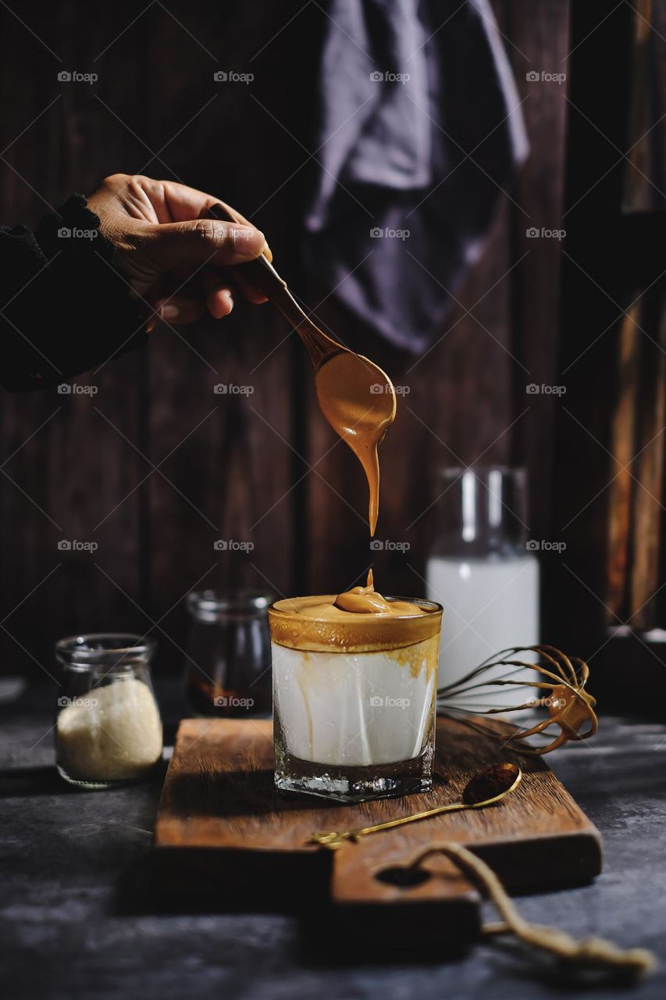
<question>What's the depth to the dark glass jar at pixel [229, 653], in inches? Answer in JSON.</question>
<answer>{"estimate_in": 35}</answer>
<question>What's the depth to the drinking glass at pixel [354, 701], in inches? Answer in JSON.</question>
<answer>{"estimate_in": 27}</answer>
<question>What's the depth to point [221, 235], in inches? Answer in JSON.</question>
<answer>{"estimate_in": 31}</answer>
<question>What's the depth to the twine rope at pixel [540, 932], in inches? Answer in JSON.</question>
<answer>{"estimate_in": 23}</answer>
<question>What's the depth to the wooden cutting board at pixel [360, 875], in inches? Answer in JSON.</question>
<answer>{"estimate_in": 24}</answer>
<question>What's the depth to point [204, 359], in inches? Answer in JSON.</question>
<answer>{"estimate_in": 41}</answer>
